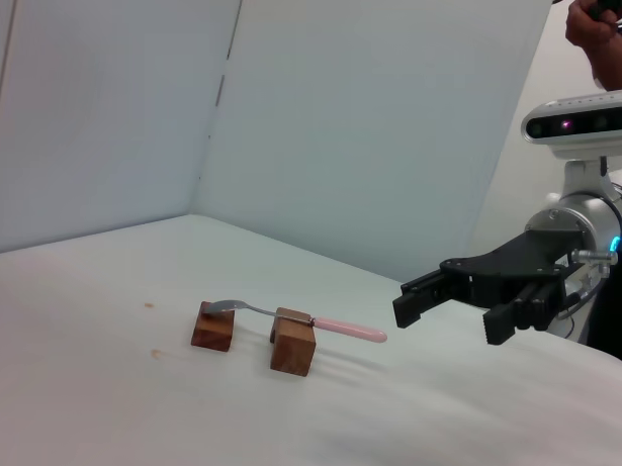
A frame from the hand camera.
For my depth test, please say which of pixel (157,114) and pixel (129,263) is the farther object. -> Pixel (157,114).
Please estimate how far pixel (330,307) lies from pixel (129,263). -> 20.5 centimetres.
farther from camera: pixel (330,307) than pixel (365,350)? -> Yep.
Now determine: pixel (29,111) or pixel (361,455), which is farther from the camera? -> Pixel (29,111).
If I'm looking through this camera, how far away is pixel (288,328)? -> 47.2 centimetres.
What distance is there between pixel (157,114) and pixel (361,455)? -> 46.5 centimetres.
